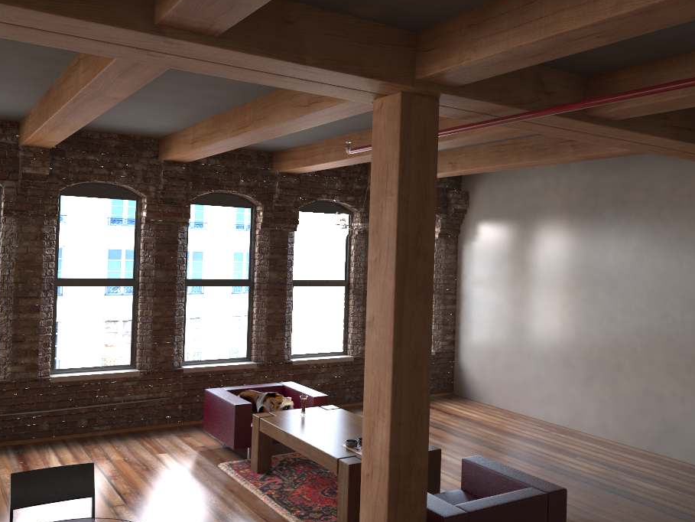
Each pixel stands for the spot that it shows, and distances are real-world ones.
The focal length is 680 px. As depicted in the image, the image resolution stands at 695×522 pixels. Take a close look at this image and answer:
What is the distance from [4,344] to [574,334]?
6605 mm

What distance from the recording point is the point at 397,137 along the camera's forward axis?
12.8ft

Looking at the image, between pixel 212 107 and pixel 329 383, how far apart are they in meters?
4.55

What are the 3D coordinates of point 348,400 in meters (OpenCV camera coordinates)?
(0.01, 1.93, 9.45)

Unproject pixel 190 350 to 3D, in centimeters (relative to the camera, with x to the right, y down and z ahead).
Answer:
(-193, 110, 842)

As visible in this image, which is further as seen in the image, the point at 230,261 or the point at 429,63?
the point at 230,261

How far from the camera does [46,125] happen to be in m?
5.72

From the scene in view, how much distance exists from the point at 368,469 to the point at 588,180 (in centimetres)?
564

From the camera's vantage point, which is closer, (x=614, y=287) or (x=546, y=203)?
(x=614, y=287)

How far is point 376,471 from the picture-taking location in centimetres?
403

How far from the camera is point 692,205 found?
7.24m

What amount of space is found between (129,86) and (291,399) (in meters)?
4.40

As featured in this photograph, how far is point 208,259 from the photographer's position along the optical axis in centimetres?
853

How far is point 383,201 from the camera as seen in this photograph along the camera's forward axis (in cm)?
403

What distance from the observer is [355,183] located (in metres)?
9.36

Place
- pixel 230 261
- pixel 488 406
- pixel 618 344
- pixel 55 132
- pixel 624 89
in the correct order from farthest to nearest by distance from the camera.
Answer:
pixel 488 406, pixel 230 261, pixel 618 344, pixel 55 132, pixel 624 89

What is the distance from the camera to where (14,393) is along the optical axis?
7.24m

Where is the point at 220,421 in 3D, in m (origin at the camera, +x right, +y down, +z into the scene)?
(-1.31, 1.65, 7.06)

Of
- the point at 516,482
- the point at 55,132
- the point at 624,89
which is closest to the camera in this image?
the point at 624,89

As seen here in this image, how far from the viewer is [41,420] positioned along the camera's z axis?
7391mm

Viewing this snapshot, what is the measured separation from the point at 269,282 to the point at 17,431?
327 centimetres

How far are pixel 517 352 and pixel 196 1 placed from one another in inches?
301

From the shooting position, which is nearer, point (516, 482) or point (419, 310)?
point (419, 310)
